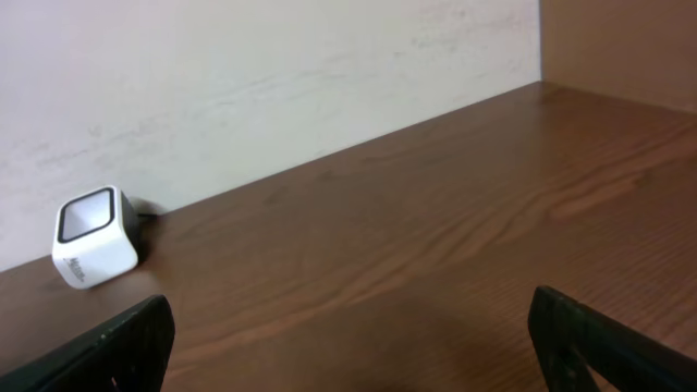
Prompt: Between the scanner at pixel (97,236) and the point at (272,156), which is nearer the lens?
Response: the scanner at pixel (97,236)

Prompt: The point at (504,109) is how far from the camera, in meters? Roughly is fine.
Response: 0.59 m from the camera.

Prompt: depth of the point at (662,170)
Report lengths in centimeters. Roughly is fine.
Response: Roughly 36 cm from the viewpoint.

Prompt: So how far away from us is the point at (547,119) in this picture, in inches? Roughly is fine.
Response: Depth: 21 in.

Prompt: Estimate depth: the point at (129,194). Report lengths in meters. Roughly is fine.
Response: Depth: 0.55 m.

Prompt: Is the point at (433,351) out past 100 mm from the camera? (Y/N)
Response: Y.

